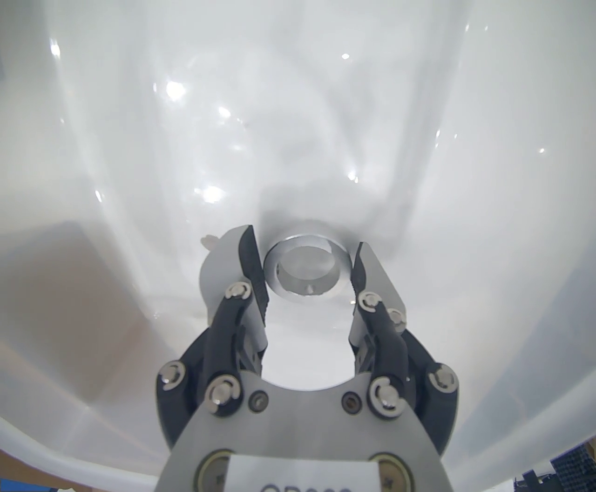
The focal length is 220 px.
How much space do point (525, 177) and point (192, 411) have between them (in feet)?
0.607

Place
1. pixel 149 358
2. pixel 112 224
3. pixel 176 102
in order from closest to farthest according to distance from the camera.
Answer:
pixel 176 102
pixel 112 224
pixel 149 358

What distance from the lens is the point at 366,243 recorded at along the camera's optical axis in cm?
13.4

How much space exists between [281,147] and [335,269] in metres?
0.076

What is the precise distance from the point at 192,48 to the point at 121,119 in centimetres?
5.3

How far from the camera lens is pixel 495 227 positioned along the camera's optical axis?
129 millimetres

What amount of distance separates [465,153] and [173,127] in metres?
0.152

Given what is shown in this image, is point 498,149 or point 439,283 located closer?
point 498,149

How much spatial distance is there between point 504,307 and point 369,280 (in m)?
0.139

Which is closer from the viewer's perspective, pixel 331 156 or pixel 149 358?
pixel 331 156

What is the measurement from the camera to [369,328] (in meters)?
0.082

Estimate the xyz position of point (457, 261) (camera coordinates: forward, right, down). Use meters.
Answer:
(0.144, 0.107, 0.010)

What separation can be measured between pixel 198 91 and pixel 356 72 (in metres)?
0.075

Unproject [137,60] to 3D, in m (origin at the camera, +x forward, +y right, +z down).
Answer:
(0.098, -0.075, -0.088)

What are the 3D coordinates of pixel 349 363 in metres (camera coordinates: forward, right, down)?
(0.209, 0.052, 0.111)

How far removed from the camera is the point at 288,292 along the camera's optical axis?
0.138 meters

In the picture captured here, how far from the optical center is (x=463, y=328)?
17.7cm

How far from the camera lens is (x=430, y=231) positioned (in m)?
0.133

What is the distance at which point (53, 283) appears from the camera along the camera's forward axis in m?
0.112

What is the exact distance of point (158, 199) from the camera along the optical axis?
13.4 centimetres

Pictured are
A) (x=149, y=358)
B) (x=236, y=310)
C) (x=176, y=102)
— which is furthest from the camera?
(x=149, y=358)

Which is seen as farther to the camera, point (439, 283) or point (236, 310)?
point (439, 283)

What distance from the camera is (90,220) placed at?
13.0 cm
